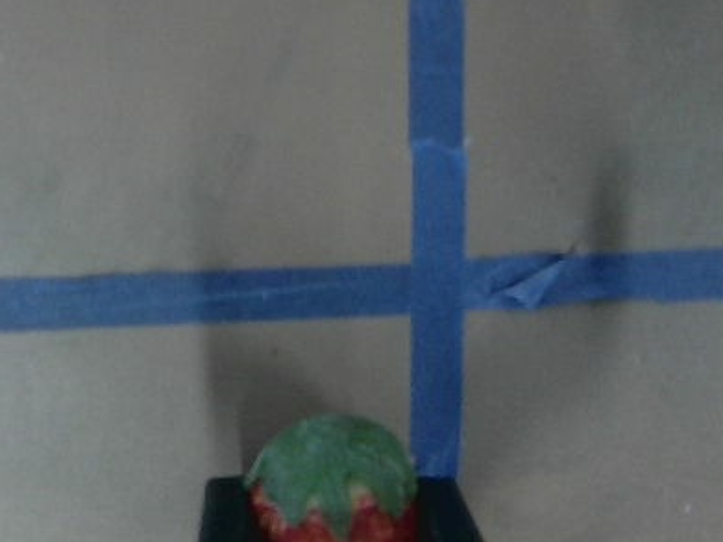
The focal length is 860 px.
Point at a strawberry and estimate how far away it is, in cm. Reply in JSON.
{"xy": [330, 483], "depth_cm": 13.2}
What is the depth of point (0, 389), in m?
0.16
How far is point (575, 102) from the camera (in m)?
0.15
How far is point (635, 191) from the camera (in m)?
0.16
